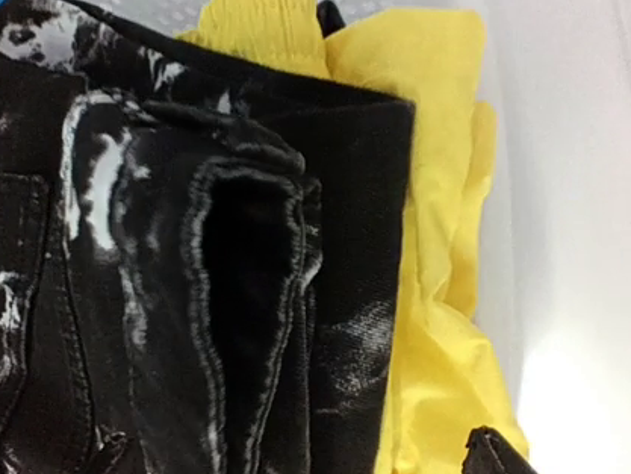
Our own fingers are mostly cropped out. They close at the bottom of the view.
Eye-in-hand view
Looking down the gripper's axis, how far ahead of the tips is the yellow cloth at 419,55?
9 centimetres more.

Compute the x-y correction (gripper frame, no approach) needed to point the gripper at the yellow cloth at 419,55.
Go 4 centimetres right and 6 centimetres up.

